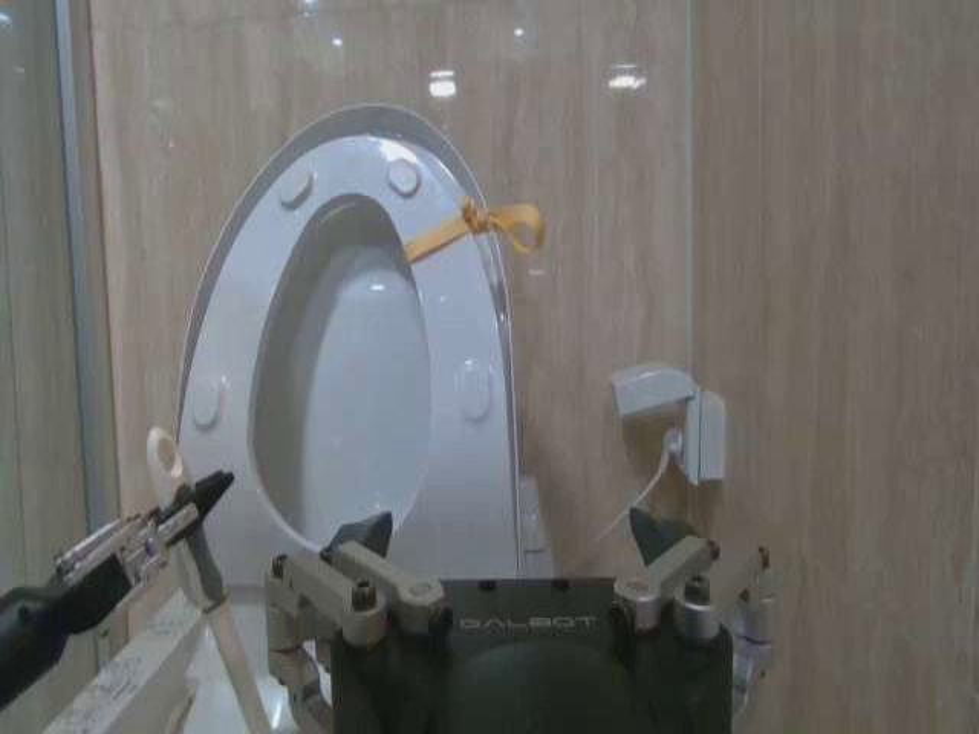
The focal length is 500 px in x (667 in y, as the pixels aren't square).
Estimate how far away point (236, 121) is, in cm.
86.1
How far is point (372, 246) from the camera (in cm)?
55.0
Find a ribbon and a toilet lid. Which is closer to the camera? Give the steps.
Ribbon: at (505, 220), depth ≈ 48.1 cm
Toilet lid: at (344, 381), depth ≈ 56.4 cm
Compare the depths: 48.1 < 56.4
Answer: ribbon
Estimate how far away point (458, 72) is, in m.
0.817
